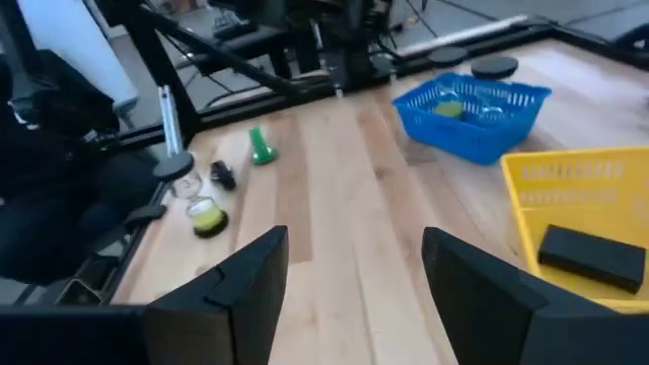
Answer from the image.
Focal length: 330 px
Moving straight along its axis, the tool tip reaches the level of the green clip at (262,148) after 40.4 cm.
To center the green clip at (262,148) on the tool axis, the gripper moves 10.9 cm to the left and 7.1 cm down.
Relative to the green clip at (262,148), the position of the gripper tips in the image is lower.
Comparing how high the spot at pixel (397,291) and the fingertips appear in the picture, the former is lower.
